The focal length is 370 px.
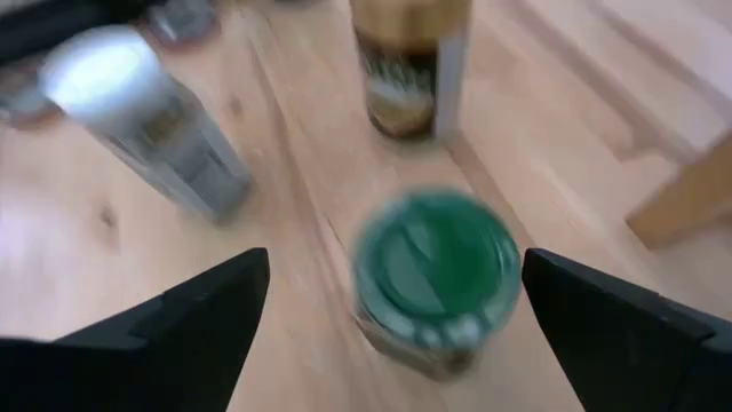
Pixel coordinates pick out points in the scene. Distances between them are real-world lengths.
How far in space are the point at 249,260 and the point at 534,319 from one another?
156 millimetres

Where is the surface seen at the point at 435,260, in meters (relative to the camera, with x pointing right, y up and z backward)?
(0.019, -0.015, -0.098)

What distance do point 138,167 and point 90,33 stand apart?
0.259 metres

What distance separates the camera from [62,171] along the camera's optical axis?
279 millimetres

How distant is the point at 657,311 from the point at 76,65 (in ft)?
0.705

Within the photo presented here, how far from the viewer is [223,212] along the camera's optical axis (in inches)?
9.04

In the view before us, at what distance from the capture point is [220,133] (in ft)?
0.667

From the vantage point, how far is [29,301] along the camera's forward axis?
0.229 metres

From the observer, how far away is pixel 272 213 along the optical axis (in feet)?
0.779

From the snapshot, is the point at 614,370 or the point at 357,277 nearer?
the point at 614,370

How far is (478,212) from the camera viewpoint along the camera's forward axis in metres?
0.102

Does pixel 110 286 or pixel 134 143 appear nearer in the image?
pixel 134 143

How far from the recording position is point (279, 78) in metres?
0.296

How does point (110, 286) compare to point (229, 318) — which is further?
point (110, 286)

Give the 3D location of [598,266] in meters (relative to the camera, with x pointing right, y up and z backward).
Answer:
(0.125, -0.033, -0.197)

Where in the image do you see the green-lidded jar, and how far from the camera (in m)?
[435, 269], 0.097 m

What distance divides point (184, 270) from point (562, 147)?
0.811 feet

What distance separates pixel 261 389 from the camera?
189mm
